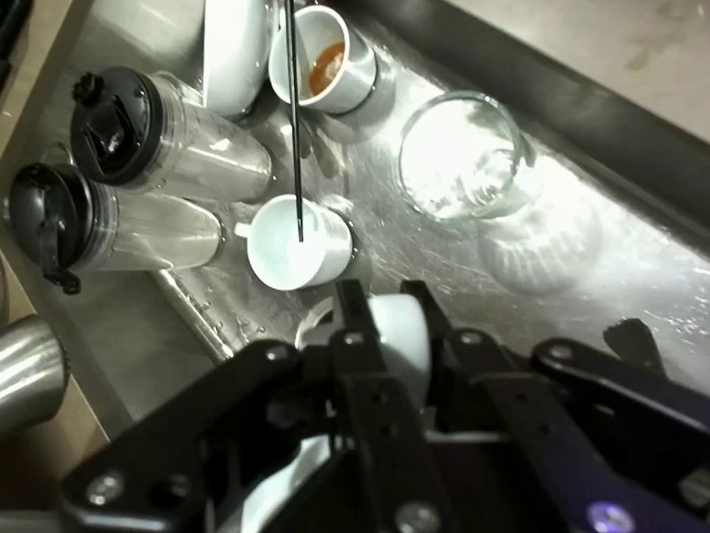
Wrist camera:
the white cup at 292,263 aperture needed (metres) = 0.099
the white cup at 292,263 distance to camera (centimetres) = 52.6
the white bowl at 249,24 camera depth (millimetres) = 478
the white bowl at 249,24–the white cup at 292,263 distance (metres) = 0.219
